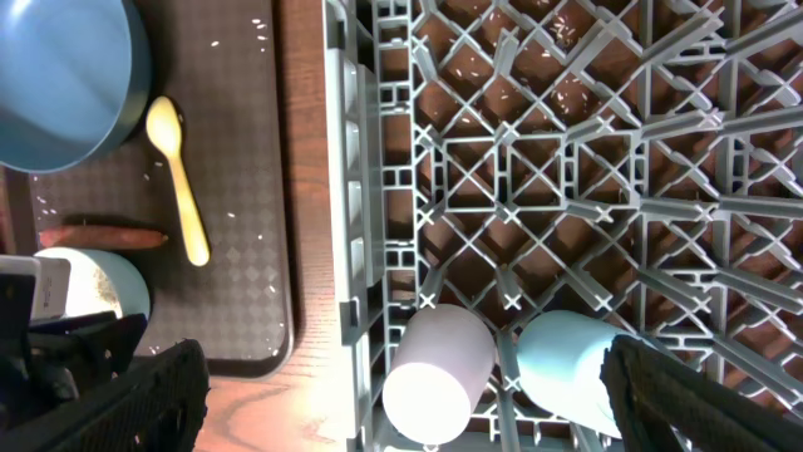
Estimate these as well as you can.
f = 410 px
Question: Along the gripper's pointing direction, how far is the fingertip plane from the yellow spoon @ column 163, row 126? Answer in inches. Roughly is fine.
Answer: approximately 12 inches

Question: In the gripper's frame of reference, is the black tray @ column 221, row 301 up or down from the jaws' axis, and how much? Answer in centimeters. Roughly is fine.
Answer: down 16 centimeters

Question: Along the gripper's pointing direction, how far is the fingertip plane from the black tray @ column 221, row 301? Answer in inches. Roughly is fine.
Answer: approximately 10 inches

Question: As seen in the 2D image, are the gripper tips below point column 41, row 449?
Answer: no

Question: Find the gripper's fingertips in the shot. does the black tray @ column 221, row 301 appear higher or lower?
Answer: higher

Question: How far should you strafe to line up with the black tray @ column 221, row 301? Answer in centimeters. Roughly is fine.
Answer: left 17 centimeters

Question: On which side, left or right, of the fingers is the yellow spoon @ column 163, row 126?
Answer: left

